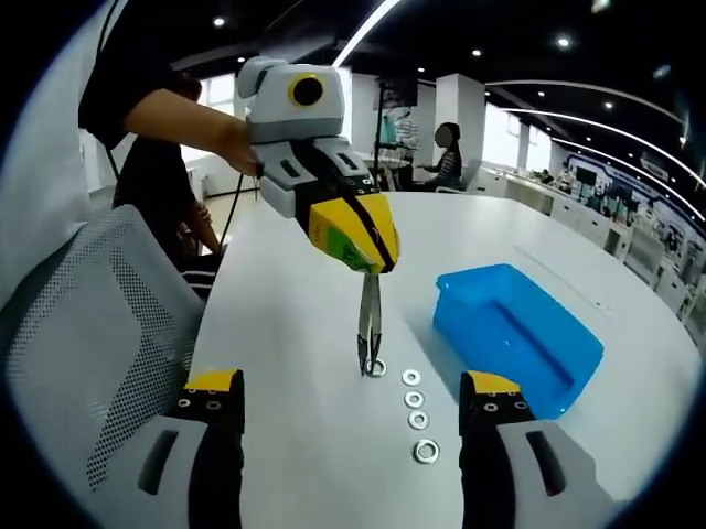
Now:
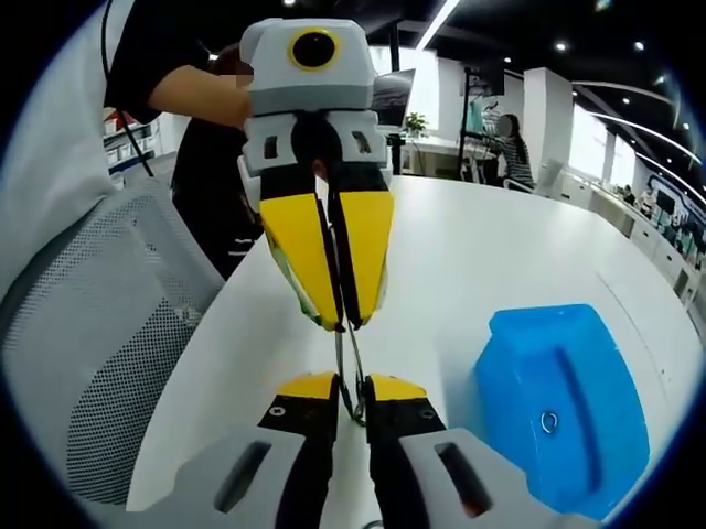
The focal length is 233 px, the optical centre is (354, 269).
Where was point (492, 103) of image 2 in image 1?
[403, 112]
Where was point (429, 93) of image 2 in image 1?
hidden
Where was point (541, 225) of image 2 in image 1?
[460, 217]
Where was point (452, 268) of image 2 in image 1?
hidden
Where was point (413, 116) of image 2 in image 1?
hidden
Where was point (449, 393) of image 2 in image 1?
[421, 340]
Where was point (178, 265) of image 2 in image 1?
[162, 289]
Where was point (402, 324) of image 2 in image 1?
hidden
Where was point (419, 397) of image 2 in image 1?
moved
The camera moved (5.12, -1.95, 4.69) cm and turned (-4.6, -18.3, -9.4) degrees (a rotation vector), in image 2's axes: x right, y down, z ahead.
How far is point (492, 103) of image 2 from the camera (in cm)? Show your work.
In image 1: (403, 112)
Lens distortion: too large to triangulate
Estimated depth ≈ 122.1 cm
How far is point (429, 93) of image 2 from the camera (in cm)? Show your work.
In image 1: hidden, so can't triangulate
Estimated depth ≈ 308.8 cm
